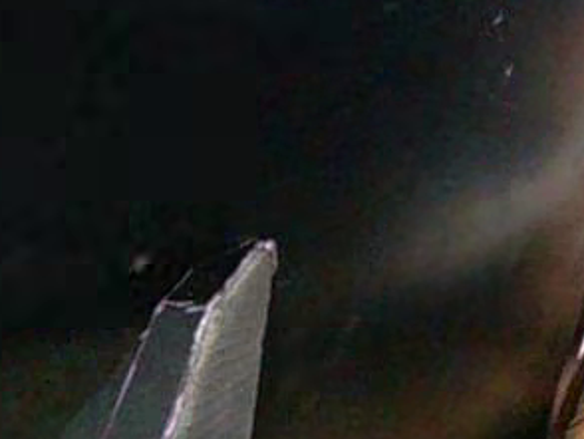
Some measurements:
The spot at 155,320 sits 0.089 metres from the camera.
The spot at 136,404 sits 0.080 metres from the camera.
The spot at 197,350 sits 0.085 metres from the camera.
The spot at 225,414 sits 0.091 metres from the camera.
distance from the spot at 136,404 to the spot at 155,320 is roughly 0.011 metres
